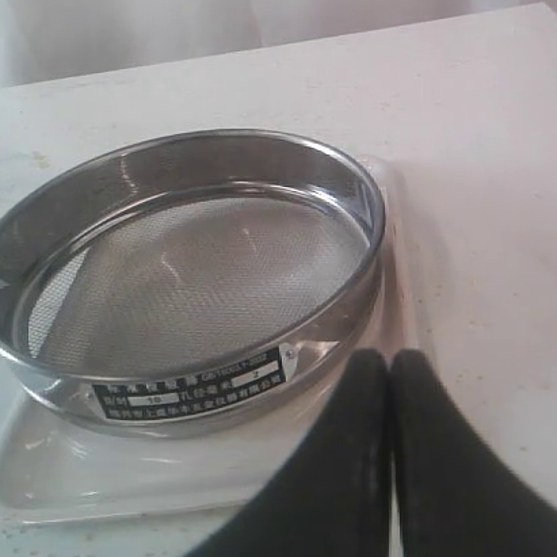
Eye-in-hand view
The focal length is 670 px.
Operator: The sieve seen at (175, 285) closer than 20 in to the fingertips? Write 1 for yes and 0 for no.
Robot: 1
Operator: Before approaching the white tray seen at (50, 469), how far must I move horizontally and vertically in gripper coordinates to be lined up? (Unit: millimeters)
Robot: The in-plane displacement from the gripper axis to the white tray seen at (50, 469) amounts to 147 mm to the left and 135 mm down.
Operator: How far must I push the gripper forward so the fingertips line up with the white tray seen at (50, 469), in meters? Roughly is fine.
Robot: I'd say 0.15 m.
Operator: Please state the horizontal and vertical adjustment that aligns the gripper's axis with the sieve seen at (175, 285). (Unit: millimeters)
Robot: To line the gripper up with the sieve seen at (175, 285) in its own frame, it should move 117 mm to the left and 96 mm down.
